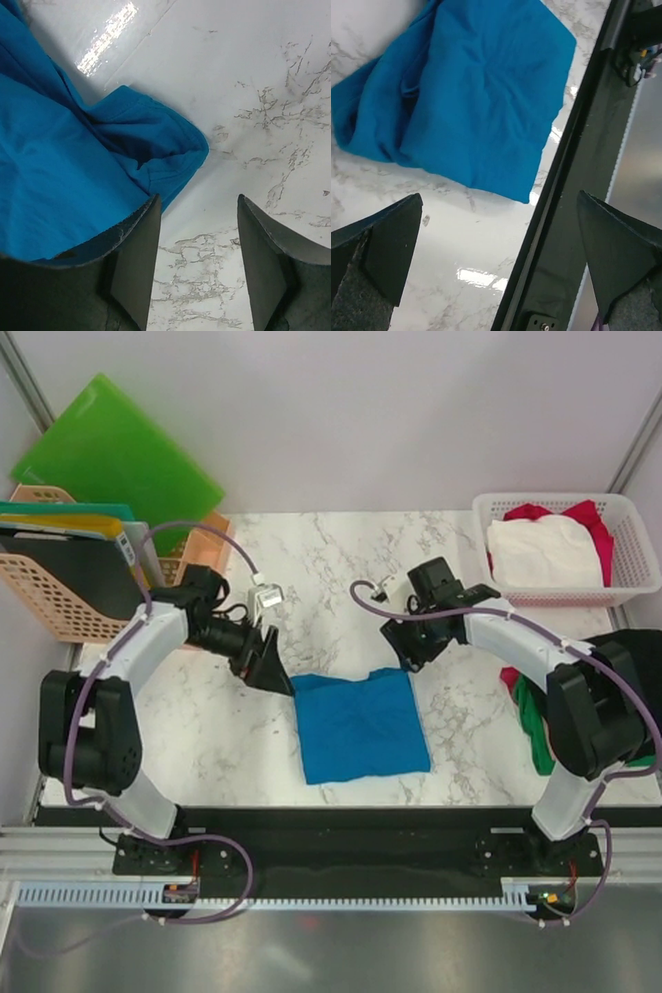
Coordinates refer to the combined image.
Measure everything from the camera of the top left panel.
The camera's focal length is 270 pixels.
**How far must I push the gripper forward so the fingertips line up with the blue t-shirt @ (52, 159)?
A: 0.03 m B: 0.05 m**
A

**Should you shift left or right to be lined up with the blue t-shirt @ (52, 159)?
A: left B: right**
A

